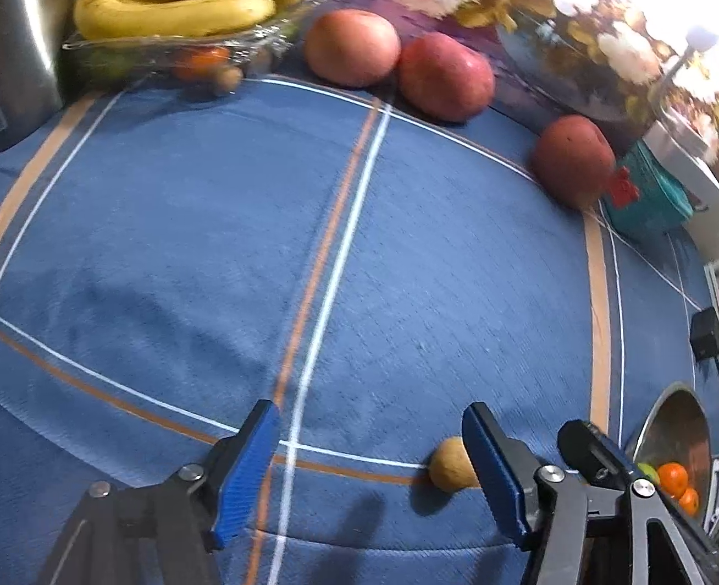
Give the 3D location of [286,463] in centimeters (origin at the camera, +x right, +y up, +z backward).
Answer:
(-3.2, -7.3, -13.0)

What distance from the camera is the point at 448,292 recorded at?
182 mm

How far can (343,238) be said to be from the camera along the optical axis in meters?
0.18

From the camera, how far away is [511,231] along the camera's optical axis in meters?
0.21

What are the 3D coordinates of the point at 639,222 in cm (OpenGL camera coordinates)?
(28.2, 7.7, -24.9)

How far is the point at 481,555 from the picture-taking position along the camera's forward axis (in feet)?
0.43

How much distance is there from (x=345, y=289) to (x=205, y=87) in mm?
176

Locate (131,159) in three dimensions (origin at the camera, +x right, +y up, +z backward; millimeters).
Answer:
(-139, 84, -160)

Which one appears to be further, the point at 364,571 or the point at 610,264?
the point at 610,264

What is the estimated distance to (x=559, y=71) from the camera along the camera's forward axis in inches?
8.85

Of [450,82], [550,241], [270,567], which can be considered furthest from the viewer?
[550,241]

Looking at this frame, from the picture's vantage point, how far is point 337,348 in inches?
6.10

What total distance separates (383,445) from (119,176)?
20.9 centimetres

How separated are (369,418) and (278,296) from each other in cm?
7.1

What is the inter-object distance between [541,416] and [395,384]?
97mm

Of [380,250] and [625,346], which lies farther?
[625,346]

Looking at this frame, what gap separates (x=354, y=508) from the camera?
0.13m

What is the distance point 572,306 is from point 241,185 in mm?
231

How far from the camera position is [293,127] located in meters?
0.20

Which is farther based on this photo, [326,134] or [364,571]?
[326,134]

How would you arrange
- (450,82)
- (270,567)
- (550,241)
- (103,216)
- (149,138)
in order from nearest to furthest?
(270,567) < (103,216) < (149,138) < (450,82) < (550,241)

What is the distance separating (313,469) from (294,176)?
0.15 meters

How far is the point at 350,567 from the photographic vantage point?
0.383ft
